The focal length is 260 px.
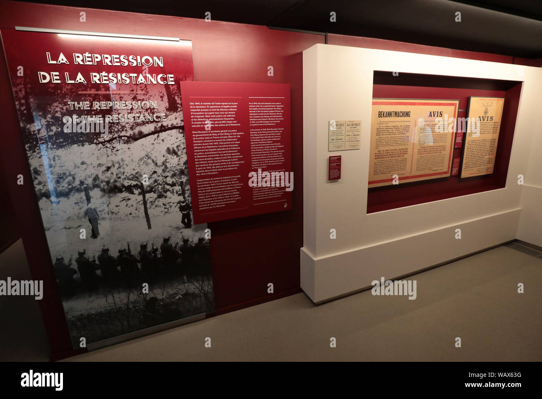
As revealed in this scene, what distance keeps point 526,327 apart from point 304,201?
2352mm

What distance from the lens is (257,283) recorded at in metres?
2.80

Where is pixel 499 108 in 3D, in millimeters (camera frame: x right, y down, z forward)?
(3192, -1274, 3686)

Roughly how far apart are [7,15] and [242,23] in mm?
1584

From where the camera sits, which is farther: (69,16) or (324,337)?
(324,337)

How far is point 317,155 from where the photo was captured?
2.42 m

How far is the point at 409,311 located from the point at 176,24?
334cm

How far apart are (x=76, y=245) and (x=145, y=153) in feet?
2.98

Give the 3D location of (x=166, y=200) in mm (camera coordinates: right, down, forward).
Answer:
(-900, 13, 2271)

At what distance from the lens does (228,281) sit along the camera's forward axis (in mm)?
2666

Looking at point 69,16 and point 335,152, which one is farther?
point 335,152

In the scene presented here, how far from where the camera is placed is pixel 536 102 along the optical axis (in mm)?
3629

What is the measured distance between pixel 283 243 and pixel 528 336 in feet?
7.63

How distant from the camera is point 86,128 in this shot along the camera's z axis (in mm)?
1940

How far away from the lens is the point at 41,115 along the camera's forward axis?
183 centimetres

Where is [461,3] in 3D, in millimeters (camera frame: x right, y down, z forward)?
(1504, -1547, 2078)

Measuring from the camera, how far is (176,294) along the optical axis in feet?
8.11

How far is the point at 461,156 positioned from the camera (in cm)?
357

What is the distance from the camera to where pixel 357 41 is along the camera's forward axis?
103 inches

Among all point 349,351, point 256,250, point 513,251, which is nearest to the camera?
point 349,351

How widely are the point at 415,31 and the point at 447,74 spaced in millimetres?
625

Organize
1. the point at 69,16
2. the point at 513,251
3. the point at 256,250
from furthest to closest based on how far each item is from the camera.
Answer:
1. the point at 513,251
2. the point at 256,250
3. the point at 69,16
